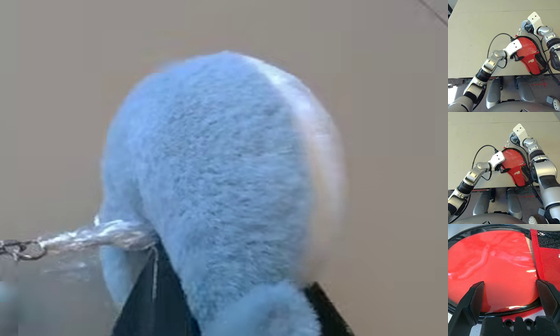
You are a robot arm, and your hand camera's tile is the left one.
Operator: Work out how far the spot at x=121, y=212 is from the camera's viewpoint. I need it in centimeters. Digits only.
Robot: 13
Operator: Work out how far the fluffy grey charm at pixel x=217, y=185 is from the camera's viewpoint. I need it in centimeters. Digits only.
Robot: 10
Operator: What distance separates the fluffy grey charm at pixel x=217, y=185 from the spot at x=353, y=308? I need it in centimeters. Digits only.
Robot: 9
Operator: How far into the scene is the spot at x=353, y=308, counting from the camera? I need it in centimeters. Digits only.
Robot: 17
